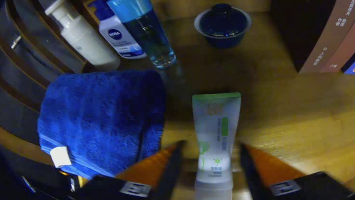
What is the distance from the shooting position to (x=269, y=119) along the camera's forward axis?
152 millimetres

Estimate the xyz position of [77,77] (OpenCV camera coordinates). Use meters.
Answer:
(-0.139, -0.028, 0.180)

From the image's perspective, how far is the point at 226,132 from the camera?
0.520ft

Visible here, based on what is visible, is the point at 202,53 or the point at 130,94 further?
the point at 202,53

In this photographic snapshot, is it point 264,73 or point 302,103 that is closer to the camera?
point 302,103

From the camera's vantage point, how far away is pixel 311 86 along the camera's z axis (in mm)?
145

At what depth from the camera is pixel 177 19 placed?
27.5cm

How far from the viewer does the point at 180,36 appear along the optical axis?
25.1 centimetres

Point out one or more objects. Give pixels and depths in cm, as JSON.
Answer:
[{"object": "table", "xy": [313, 121], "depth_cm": 13.0}, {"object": "blue towel", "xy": [102, 121], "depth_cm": 14.2}]

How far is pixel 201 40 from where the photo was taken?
233mm

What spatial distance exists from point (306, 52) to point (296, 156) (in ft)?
0.456

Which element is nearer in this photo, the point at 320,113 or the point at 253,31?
the point at 320,113

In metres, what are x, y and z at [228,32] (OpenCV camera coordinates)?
(0.058, -0.092, 0.164)

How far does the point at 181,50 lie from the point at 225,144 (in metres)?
0.172

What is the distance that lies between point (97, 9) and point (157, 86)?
0.141 m

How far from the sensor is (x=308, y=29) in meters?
0.109

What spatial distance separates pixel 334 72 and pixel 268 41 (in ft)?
0.392

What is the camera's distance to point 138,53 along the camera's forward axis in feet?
0.769
